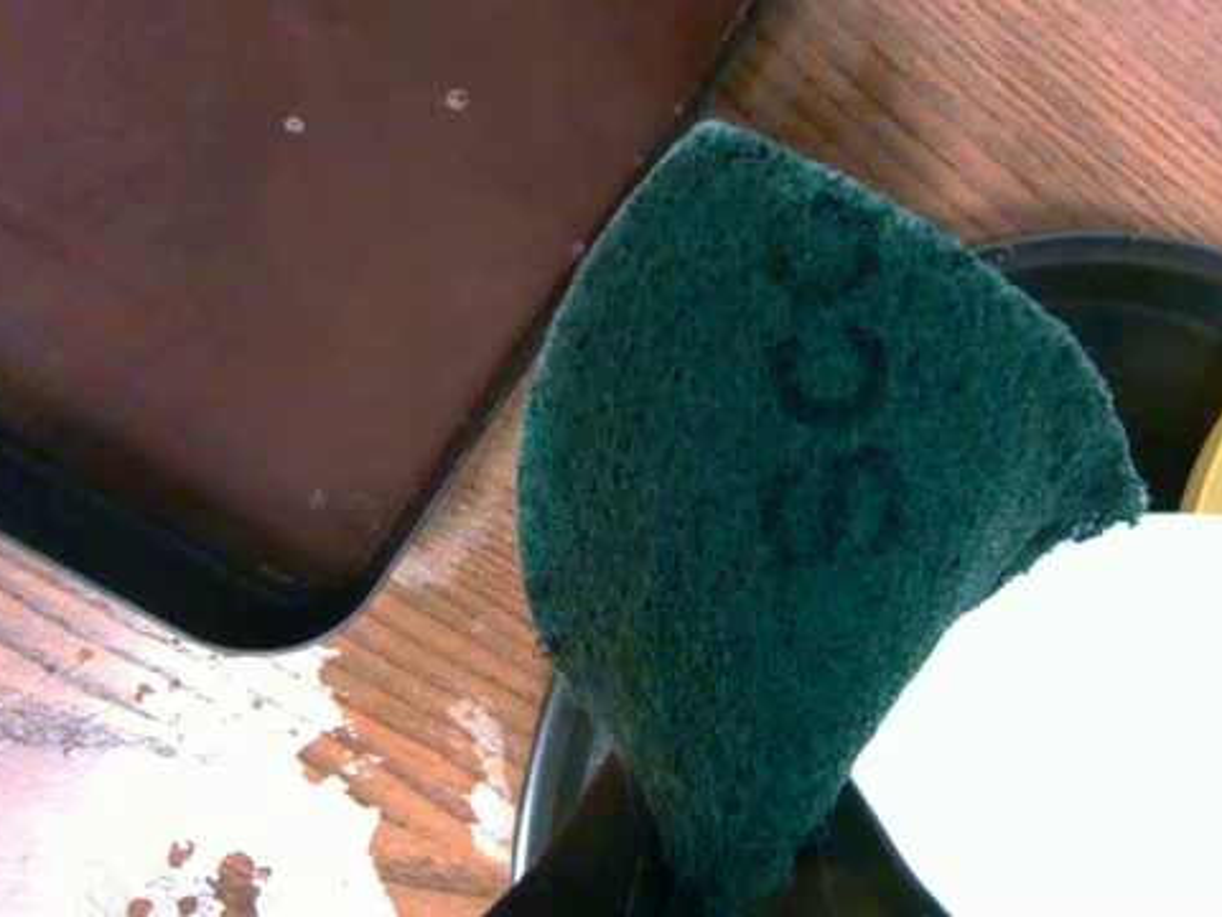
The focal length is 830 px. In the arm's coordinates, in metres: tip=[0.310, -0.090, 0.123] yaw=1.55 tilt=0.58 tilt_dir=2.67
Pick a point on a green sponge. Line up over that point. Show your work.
Green sponge: pixel (826, 444)
Going straight down, the gripper lands at: (713, 752)
Offset right in the image: about 0.001 m
Offset up in the image: about 0.034 m
Image right, in the arm's axes = (cos(yaw), sin(yaw)) = (cos(1.55), sin(1.55)) = (0.021, 1.000)
Image up, in the arm's axes = (-sin(yaw), cos(yaw)) = (-1.000, 0.021)
Move = offset right * image right + offset up * image up = 0.001 * (0.021, 1.000) + 0.034 * (-1.000, 0.021) = (-0.034, 0.002) m
Goal = tip + move = (0.310, -0.090) + (-0.034, 0.002) = (0.276, -0.088) m
Distance to move = sqrt((-0.034)^2 + 0.002^2) = 0.034 m
Lined up already (within 0.02 m)? 0.034 >= 0.02, so no
